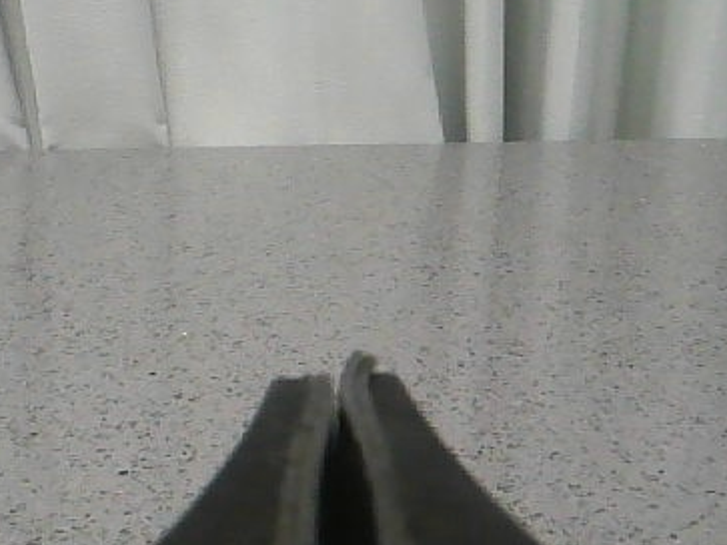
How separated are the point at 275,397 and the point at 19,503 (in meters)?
0.204

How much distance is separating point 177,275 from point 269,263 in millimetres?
45

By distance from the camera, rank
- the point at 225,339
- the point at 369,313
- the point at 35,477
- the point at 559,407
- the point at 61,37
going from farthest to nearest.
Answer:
the point at 61,37, the point at 369,313, the point at 225,339, the point at 559,407, the point at 35,477

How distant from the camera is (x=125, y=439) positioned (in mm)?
323

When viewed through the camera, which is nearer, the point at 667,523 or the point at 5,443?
the point at 667,523

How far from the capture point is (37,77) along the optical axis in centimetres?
65.4

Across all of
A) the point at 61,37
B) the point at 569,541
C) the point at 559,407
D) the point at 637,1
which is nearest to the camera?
the point at 569,541

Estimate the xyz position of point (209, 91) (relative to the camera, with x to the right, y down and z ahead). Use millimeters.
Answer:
(-108, -127, 679)

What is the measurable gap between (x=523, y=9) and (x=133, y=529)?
0.525 metres

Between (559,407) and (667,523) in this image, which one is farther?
(559,407)

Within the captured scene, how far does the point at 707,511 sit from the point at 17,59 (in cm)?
53.4

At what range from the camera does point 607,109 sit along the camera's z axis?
73.2 centimetres

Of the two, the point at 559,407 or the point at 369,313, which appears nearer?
the point at 559,407

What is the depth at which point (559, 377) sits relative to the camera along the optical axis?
366 millimetres

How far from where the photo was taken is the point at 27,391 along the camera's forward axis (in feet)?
1.156

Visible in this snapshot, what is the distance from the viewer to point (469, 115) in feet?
2.316

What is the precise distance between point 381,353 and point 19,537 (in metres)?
0.155

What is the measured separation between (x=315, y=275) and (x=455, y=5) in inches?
12.14

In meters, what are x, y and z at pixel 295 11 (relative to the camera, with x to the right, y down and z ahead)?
(-0.046, -0.178, 0.657)

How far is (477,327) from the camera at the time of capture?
407mm

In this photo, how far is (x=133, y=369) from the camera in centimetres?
36.8

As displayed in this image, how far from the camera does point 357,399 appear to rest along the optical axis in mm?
114

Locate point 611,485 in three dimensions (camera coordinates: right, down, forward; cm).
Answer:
(7.4, 6.3, 30.2)
